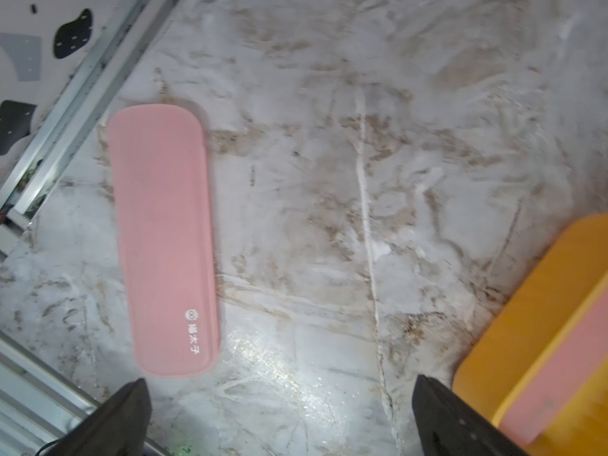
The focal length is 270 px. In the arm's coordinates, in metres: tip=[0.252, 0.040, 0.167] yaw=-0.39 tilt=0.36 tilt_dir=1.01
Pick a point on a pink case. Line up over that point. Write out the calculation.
Pink case: at (156, 135)
Where the gripper would land: (270, 277)
Gap right in the image ≈ -0.090 m
Gap up in the image ≈ 0.113 m
Image right, in the arm's axes = (cos(yaw), sin(yaw)) = (cos(-0.39), sin(-0.39)) = (0.925, -0.380)
Image up, in the arm's axes = (-sin(yaw), cos(yaw)) = (0.380, 0.925)
Move = gap right · image right + gap up · image up = -0.090 · (0.925, -0.380) + 0.113 · (0.380, 0.925) = (-0.040, 0.139) m
New position = tip + move = (0.252, 0.040) + (-0.040, 0.139) = (0.212, 0.179) m
Distance to move = √((-0.040)² + 0.139²) = 0.145 m
Lined up already (within 0.02 m)? 0.145 ≥ 0.02, so no
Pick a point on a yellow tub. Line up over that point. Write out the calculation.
Yellow tub: at (567, 373)
Where the gripper would land: (270, 277)
Gap right in the image ≈ 0.272 m
Gap up in the image ≈ -0.083 m
Image right, in the arm's axes = (cos(yaw), sin(yaw)) = (cos(-0.39), sin(-0.39)) = (0.925, -0.380)
Image up, in the arm's axes = (-sin(yaw), cos(yaw)) = (0.380, 0.925)
Move = gap right · image right + gap up · image up = 0.272 · (0.925, -0.380) + (-0.083) · (0.380, 0.925) = (0.220, -0.180) m
New position = tip + move = (0.252, 0.040) + (0.220, -0.180) = (0.472, -0.140) m
Distance to move = √(0.220² + (-0.180)²) = 0.284 m
Lined up already (within 0.02 m)? 0.284 ≥ 0.02, so no
